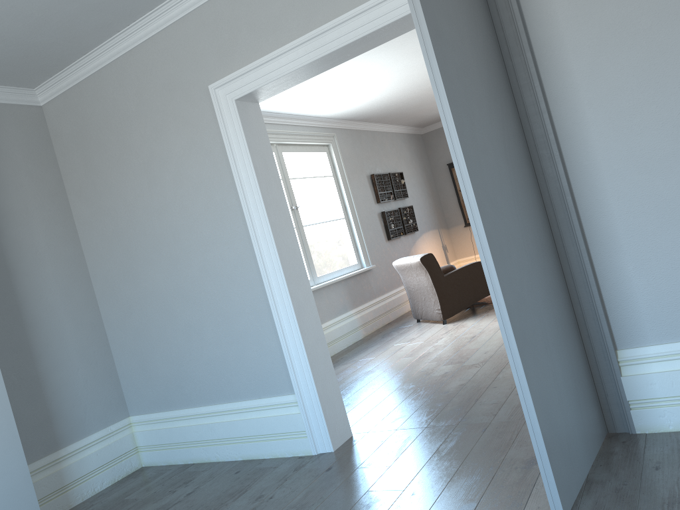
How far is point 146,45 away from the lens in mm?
3617

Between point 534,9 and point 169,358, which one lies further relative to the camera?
point 169,358

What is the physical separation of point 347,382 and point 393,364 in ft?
1.54

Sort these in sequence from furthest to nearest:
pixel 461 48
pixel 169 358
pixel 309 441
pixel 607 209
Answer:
pixel 169 358, pixel 309 441, pixel 607 209, pixel 461 48

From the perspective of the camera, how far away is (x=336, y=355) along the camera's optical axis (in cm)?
636

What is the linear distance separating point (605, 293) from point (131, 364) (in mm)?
3099

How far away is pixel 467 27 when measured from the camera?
2310mm

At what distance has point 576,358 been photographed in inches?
97.3

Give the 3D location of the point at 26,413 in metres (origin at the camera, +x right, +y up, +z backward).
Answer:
(-1.92, -0.99, -3.60)

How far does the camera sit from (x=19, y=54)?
3523 mm

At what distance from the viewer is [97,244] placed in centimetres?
411

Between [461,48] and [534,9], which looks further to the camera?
[534,9]

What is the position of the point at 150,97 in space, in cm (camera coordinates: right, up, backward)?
(-118, 95, -366)

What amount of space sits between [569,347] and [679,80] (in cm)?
113

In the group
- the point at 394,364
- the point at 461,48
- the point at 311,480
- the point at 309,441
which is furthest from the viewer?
the point at 394,364

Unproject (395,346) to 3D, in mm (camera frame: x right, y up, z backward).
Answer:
(556, -961, -5905)

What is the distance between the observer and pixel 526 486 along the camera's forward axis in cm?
231

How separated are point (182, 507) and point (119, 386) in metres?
1.34

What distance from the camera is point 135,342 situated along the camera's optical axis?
406 cm

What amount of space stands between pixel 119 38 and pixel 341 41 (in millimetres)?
1558

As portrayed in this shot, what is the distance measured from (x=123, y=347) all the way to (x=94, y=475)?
2.77ft

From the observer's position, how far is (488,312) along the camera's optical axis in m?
6.38

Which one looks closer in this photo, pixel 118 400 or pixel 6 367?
pixel 6 367
